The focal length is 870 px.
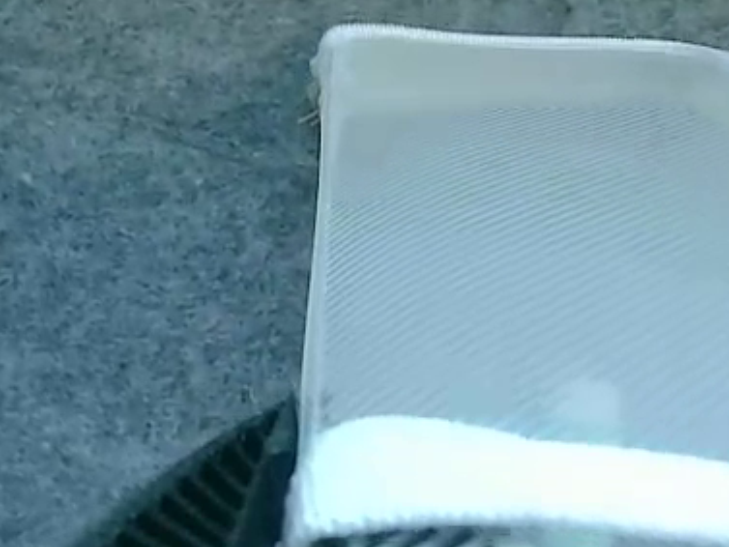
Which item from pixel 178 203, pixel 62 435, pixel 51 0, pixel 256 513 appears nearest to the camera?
pixel 256 513

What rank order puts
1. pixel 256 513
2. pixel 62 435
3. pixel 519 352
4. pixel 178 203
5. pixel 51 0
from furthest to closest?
pixel 51 0, pixel 178 203, pixel 62 435, pixel 519 352, pixel 256 513

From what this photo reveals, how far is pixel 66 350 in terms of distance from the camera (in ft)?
0.85

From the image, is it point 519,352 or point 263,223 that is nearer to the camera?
point 519,352

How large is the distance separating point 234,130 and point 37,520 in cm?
13.3

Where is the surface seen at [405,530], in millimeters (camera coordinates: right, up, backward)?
(5, -30, -103)

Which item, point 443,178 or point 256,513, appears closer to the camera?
point 256,513

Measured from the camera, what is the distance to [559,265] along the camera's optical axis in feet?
0.77

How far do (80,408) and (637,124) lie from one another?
0.18 metres

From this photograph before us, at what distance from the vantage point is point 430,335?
0.740 ft

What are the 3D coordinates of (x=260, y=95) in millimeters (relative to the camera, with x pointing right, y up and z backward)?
(-34, 58, -284)

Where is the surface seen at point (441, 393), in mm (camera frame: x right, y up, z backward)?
(19, -29, -214)

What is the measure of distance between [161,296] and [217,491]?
159 millimetres

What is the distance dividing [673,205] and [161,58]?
0.17 meters

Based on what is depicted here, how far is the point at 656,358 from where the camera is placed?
21.9cm

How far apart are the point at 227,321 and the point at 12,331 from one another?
6.7 centimetres

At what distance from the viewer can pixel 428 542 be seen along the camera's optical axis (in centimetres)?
10.0

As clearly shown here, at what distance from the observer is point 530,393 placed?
0.21 m

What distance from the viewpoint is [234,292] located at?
0.26 meters

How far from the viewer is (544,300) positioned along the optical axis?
227mm

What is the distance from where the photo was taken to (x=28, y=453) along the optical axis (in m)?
0.25

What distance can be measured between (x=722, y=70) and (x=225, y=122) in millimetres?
154

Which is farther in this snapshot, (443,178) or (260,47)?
(260,47)
